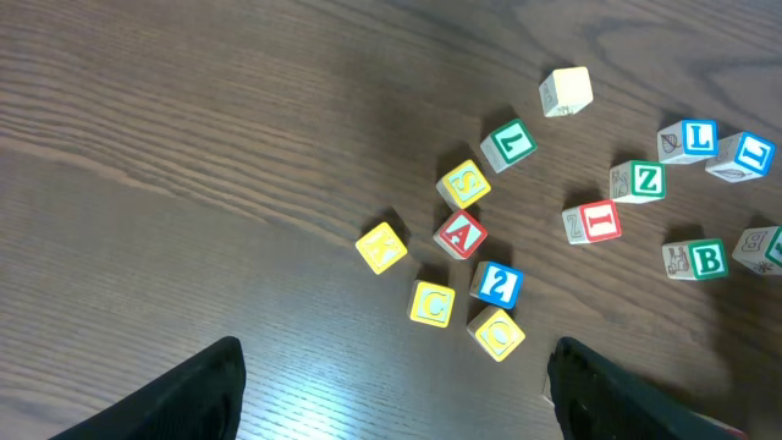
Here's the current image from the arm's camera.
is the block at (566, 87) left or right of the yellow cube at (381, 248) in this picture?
Right

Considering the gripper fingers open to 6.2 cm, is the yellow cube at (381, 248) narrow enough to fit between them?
Yes

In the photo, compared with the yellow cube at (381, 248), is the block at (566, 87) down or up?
Up

